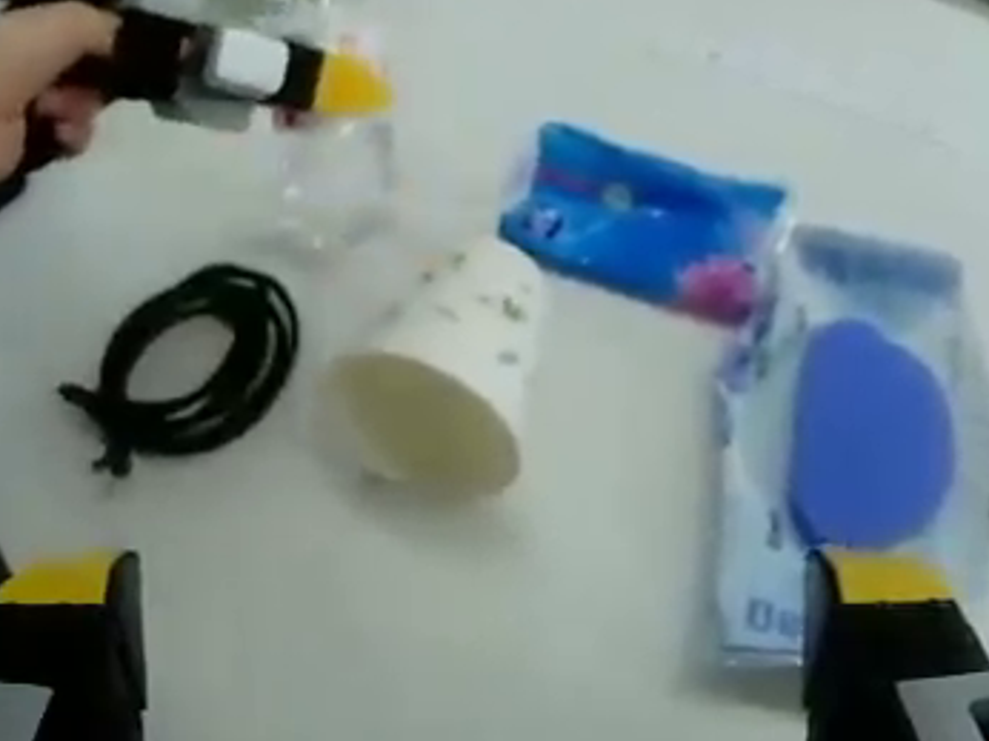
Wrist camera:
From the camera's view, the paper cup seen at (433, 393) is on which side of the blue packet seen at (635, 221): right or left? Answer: left
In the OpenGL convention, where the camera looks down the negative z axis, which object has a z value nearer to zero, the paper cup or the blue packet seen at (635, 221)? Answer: the paper cup
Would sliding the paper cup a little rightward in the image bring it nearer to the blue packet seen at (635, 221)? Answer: yes
